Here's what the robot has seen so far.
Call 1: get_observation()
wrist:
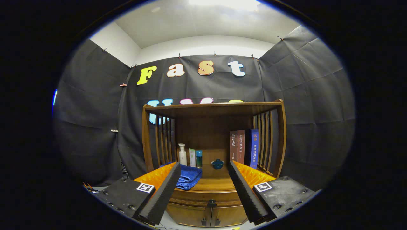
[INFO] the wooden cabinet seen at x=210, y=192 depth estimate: 30.8 cm
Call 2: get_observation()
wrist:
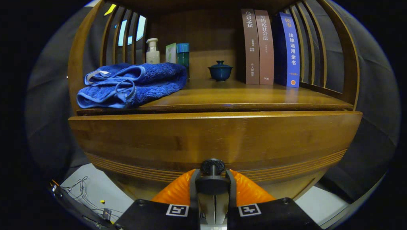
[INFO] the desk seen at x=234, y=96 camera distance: 17.4 cm
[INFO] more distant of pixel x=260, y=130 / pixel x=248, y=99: pixel x=248, y=99
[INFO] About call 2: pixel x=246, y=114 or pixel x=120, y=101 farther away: pixel x=120, y=101
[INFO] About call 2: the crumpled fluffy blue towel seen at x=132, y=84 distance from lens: 13.5 cm
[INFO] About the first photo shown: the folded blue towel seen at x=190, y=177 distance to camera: 35.2 cm
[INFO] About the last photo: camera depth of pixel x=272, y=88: 24.4 cm
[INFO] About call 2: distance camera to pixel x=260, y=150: 12.4 cm
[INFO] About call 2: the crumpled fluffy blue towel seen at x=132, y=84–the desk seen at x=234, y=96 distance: 13.5 cm
